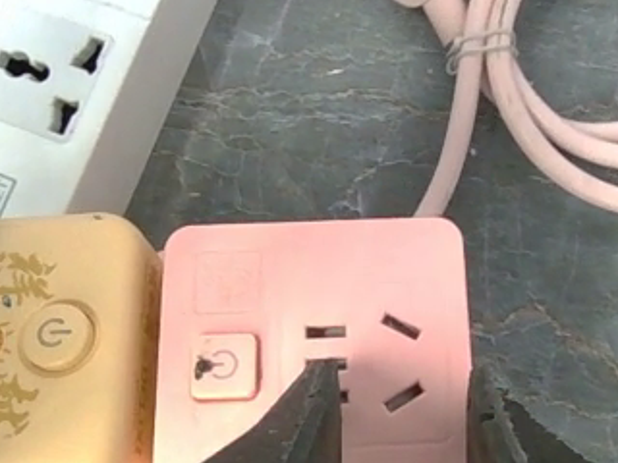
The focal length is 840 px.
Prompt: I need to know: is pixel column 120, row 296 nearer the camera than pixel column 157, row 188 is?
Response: yes

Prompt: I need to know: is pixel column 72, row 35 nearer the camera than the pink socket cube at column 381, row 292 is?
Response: no

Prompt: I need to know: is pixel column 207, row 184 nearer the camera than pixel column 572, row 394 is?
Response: no

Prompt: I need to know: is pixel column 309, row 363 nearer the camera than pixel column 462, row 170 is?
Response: yes

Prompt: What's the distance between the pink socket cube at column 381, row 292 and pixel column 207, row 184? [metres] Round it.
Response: about 0.12m

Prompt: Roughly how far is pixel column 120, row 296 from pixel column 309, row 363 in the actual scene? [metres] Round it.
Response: about 0.04m

